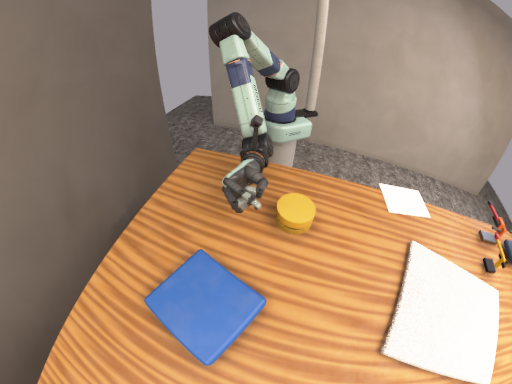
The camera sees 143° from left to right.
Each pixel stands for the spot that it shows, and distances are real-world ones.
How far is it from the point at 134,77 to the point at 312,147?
188.4cm

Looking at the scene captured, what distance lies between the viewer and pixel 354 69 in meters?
1.58

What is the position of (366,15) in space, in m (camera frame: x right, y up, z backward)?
(1.000, 1.597, -1.167)

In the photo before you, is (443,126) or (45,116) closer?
(45,116)

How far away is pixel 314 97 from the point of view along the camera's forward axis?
3.025ft

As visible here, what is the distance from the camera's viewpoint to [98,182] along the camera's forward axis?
91.0 centimetres

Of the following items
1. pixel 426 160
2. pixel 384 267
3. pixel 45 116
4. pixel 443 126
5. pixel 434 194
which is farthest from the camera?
pixel 426 160

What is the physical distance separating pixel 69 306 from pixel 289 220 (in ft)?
4.43

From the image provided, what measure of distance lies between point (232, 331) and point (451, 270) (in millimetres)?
621

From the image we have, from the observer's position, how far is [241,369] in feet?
0.92

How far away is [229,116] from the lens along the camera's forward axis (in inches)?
94.97

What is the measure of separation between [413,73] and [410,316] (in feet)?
7.01

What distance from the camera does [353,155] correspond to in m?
2.16

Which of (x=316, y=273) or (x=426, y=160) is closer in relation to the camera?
(x=316, y=273)

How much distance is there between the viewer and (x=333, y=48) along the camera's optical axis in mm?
1515

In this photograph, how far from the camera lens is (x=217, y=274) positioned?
390mm

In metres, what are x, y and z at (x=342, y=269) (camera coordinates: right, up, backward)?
(0.206, -0.184, -0.434)

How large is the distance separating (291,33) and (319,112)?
894 millimetres

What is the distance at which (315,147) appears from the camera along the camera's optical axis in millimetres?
2229

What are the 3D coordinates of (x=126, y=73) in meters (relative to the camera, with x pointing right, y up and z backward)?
(-0.737, 0.675, -0.866)

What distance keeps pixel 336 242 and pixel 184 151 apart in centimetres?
198.4

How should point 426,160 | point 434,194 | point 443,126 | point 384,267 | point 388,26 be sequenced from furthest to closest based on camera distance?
point 426,160 > point 434,194 > point 443,126 > point 388,26 > point 384,267

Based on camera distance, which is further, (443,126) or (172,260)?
(443,126)
